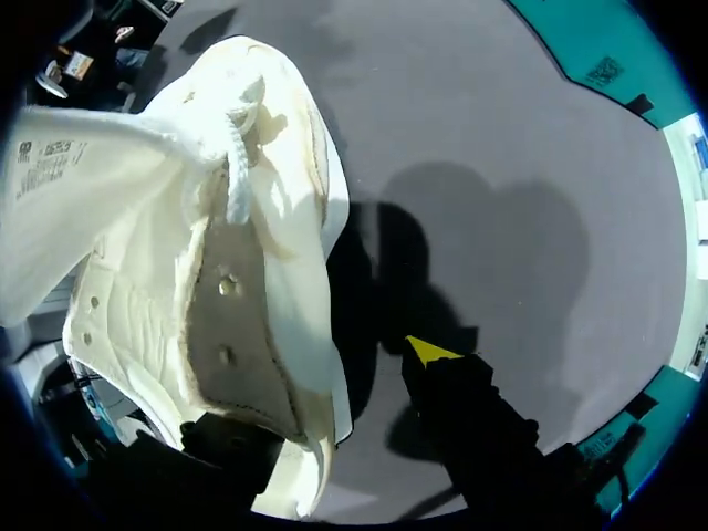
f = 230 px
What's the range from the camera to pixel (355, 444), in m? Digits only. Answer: 0.140
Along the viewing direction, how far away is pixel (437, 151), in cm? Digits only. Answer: 12.9
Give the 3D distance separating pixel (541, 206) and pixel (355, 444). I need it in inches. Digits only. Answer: 8.7
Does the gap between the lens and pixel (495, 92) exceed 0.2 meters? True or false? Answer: false
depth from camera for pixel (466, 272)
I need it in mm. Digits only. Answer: 128
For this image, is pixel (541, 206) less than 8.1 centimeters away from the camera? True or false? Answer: false
